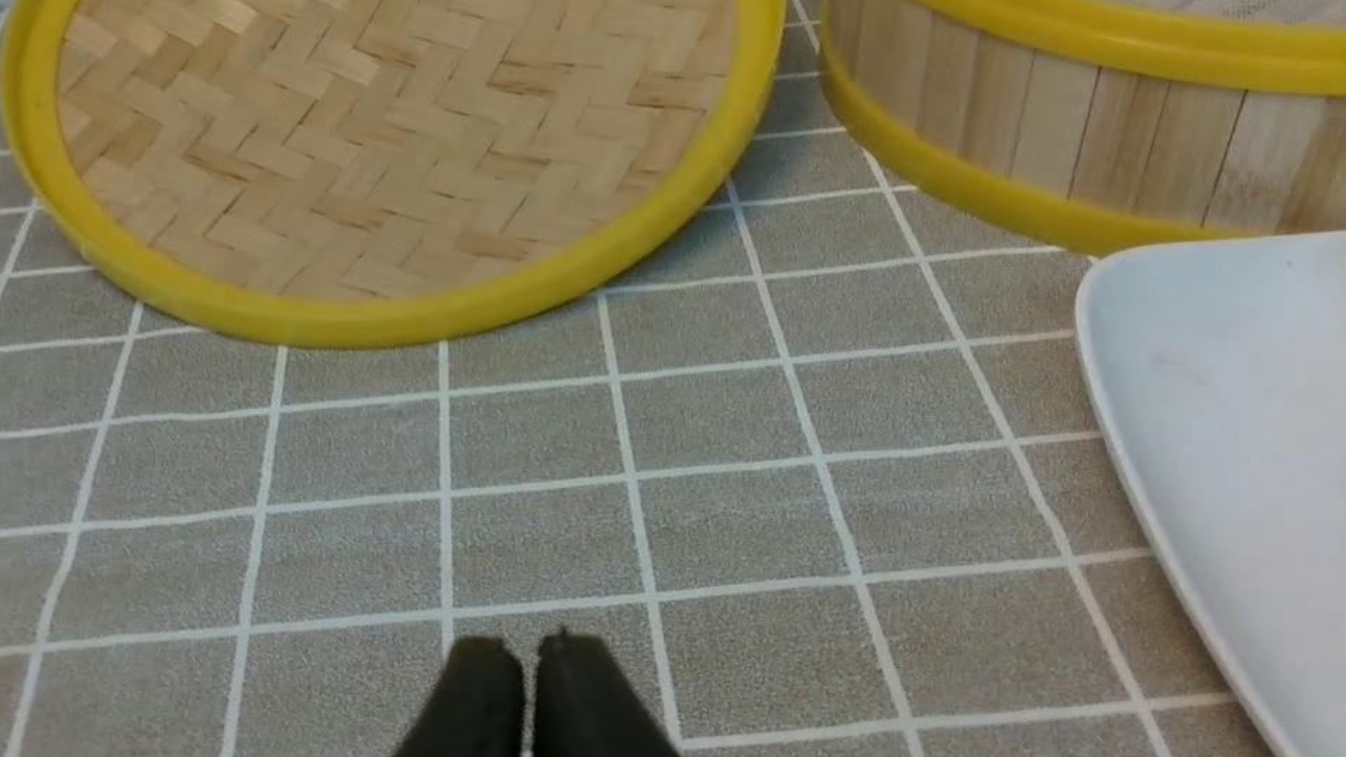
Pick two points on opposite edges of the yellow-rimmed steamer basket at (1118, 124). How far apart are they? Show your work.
Actual size ≈ 7.2 cm
Opposite edges: (1065, 247), (1130, 4)
Size in the image = √((1130 - 1065)² + (247 - 4)²) = 252 px
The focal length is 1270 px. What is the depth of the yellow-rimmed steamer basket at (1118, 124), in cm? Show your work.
Distance from the camera = focal length · actual size / size in the image = 1270 · 7.2 / 252 = 36.3 cm
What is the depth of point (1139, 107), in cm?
34.2
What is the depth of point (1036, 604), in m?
0.286
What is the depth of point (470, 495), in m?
0.326
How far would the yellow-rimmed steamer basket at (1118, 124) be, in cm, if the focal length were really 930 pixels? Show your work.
Distance from the camera = focal length · actual size / size in the image = 930 · 7.2 / 252 = 26.6 cm
